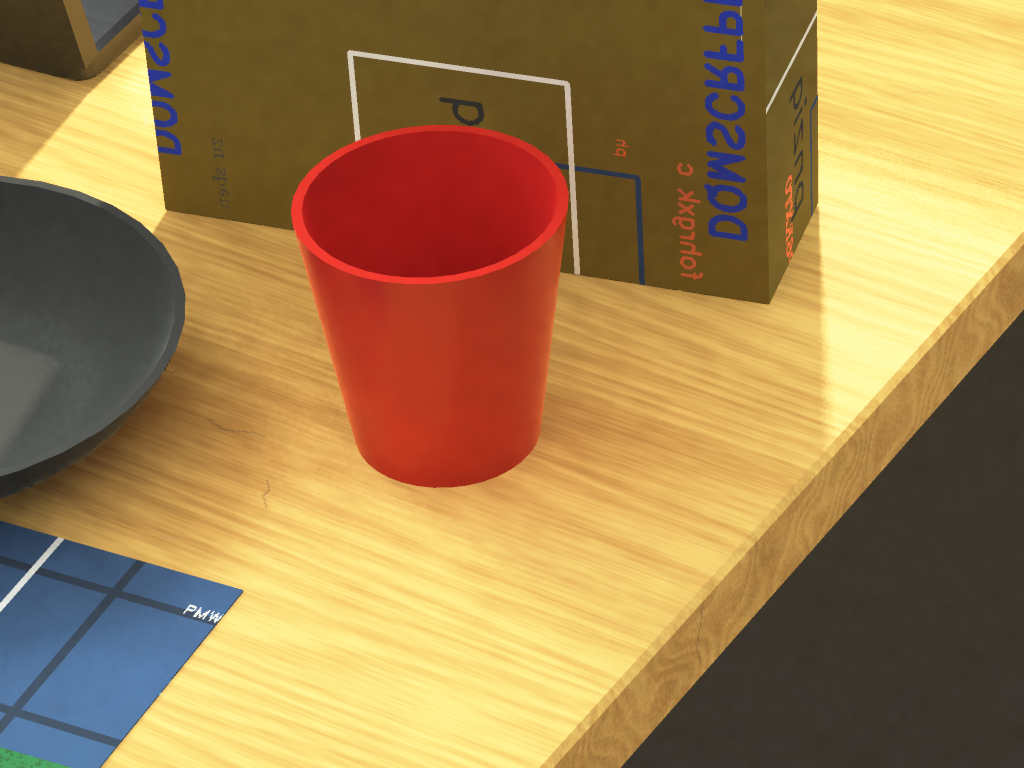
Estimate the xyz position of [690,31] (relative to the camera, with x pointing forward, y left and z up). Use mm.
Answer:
(1155, -51, 100)

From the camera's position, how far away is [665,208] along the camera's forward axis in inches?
47.09

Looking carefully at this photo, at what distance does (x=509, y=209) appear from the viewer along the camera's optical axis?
3.771 ft

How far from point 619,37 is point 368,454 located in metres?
0.140

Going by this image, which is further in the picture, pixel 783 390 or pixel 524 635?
pixel 783 390

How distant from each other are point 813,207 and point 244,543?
223 millimetres

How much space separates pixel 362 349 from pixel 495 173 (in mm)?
70

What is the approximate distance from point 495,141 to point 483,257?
38mm

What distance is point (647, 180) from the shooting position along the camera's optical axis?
1.192m

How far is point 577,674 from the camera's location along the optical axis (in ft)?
3.540

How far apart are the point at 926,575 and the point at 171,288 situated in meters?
0.658

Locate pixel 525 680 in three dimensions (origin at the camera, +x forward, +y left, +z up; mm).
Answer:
(1078, -4, -79)

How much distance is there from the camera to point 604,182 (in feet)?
3.930

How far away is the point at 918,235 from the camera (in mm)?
1230

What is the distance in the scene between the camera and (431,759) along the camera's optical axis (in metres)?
1.055

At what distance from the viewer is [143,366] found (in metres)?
1.167

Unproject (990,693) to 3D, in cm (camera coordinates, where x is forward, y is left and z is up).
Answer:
(177.5, -21.0, -13.6)

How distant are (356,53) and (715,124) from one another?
0.111m

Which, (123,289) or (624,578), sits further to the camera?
(123,289)

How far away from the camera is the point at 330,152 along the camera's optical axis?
4.020 ft
